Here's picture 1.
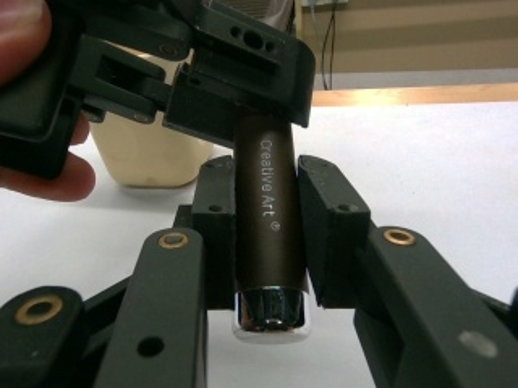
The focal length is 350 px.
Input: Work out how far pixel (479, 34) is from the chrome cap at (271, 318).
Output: approx 217.1 cm
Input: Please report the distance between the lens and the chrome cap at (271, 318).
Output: Roughly 7.7 cm.
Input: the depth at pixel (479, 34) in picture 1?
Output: Roughly 177.7 cm.
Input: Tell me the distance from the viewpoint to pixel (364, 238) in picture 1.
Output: Around 8.0 cm.
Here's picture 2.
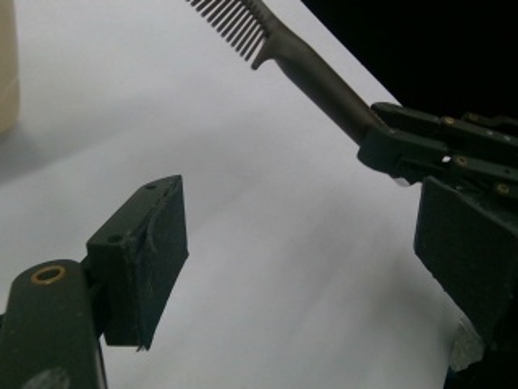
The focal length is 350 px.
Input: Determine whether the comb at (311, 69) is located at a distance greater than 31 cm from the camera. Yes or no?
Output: no
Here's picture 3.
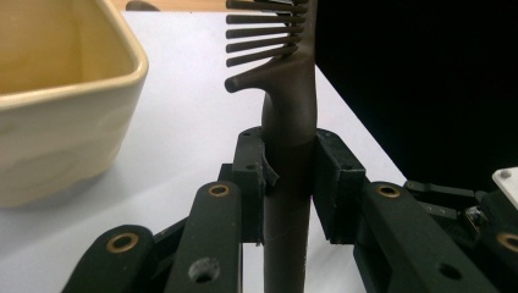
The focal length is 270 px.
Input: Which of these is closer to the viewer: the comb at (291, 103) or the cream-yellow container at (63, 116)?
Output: The comb is closer to the camera.
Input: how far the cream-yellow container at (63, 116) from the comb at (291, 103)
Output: About 9.6 cm apart.
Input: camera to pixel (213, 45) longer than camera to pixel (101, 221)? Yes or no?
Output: yes
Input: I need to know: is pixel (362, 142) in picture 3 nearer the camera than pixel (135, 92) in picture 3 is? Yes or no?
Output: no
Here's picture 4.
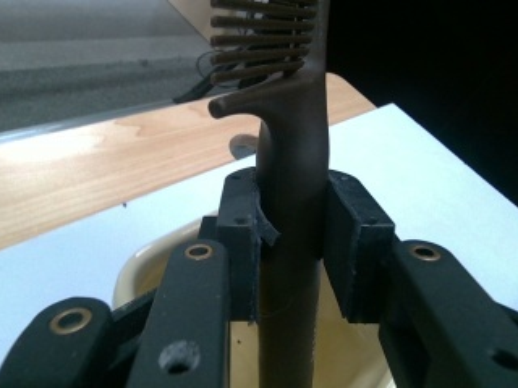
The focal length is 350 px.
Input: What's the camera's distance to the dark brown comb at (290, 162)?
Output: Roughly 9.0 cm.
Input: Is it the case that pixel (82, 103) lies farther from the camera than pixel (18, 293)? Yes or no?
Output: yes
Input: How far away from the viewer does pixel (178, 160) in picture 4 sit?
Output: 31.8 cm, roughly.
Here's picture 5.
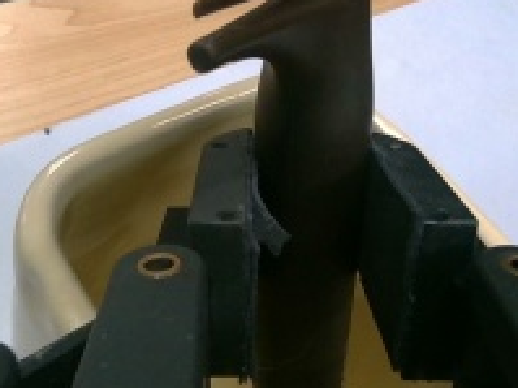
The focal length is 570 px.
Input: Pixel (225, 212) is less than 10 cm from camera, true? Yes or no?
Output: yes
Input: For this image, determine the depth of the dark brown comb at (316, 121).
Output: 9.0 cm from the camera.
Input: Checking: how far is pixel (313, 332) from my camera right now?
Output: I'd say 10.3 cm.
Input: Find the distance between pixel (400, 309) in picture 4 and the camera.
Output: 7.3 cm or so.
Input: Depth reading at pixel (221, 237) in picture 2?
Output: 23.9 cm, roughly.
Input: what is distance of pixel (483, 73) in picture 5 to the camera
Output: Depth: 37.1 cm.
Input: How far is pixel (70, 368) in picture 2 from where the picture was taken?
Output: It's about 4.7 cm away.
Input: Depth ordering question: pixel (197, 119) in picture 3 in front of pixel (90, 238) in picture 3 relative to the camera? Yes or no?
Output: no
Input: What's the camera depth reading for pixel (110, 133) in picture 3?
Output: Roughly 14.8 cm.
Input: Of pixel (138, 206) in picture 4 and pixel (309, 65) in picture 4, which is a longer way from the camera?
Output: Pixel (138, 206) in picture 4, by depth.
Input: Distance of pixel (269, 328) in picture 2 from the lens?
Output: Close to 22.5 cm.
